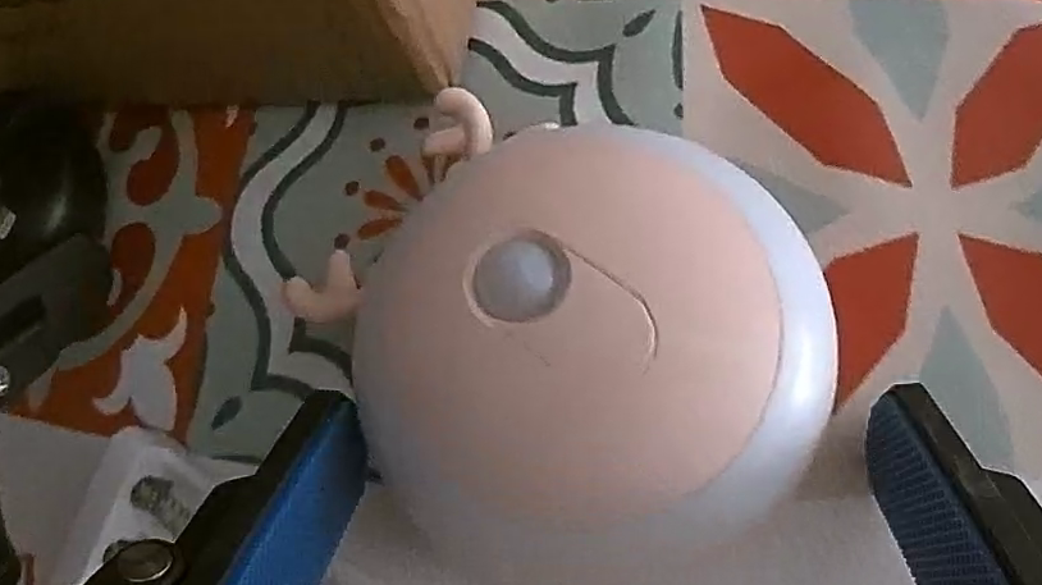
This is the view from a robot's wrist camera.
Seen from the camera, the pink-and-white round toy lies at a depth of 0.097 meters.
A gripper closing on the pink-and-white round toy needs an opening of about 0.067 meters.
